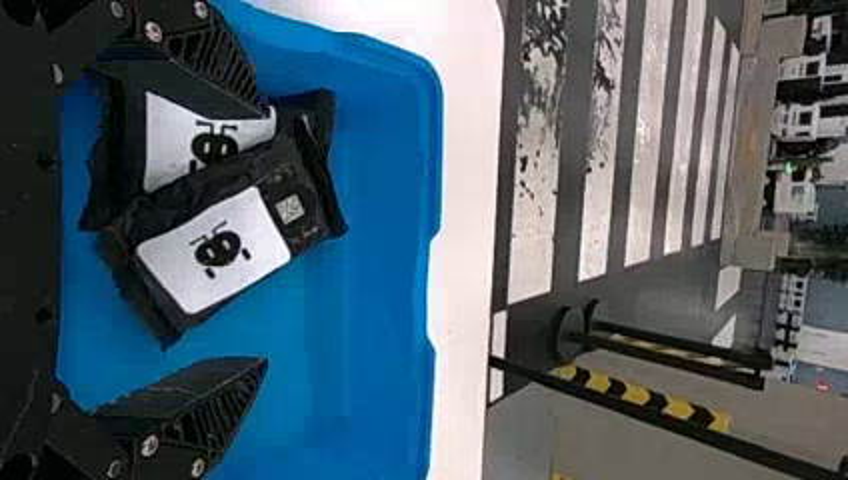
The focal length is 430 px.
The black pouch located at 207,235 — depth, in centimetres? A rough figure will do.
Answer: Approximately 23 cm.
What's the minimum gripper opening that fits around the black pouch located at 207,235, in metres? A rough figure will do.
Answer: It's about 0.07 m across.
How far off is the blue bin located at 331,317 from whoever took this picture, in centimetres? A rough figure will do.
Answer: 34 cm from the camera.
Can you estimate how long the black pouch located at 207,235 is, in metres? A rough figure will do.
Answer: I make the black pouch located at 207,235 about 0.13 m.
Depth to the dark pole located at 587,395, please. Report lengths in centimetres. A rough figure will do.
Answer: Its depth is about 152 cm.
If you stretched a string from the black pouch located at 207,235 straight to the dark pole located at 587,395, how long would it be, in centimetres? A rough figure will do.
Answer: Just about 156 cm.
